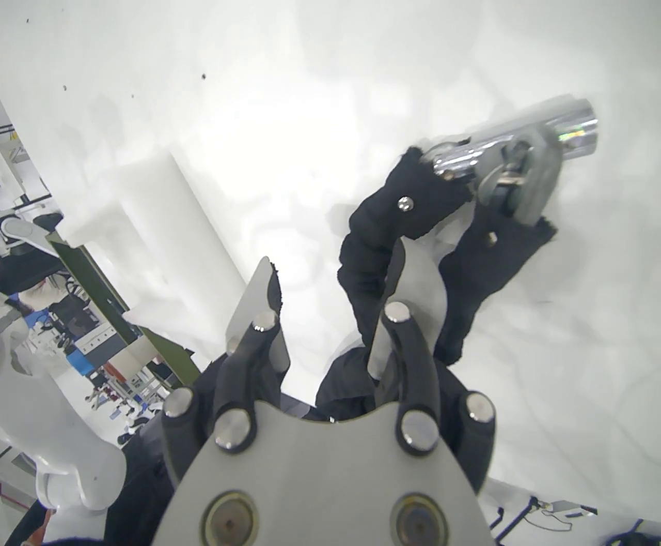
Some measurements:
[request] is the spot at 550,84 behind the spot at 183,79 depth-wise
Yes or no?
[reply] No
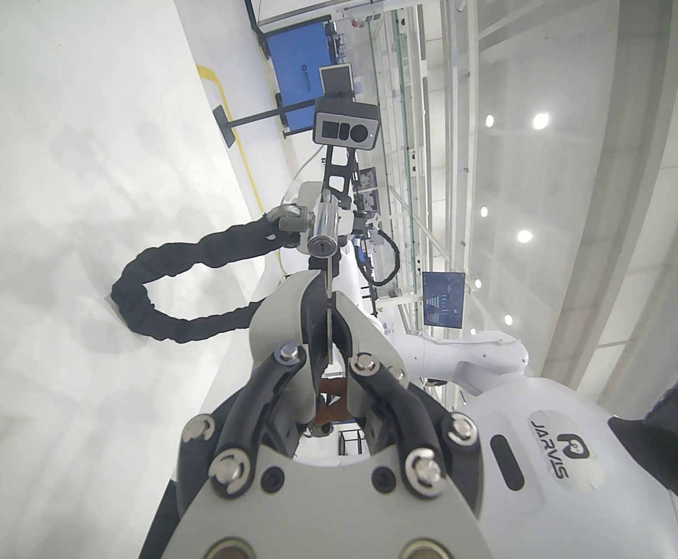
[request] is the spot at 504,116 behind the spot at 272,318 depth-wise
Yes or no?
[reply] Yes
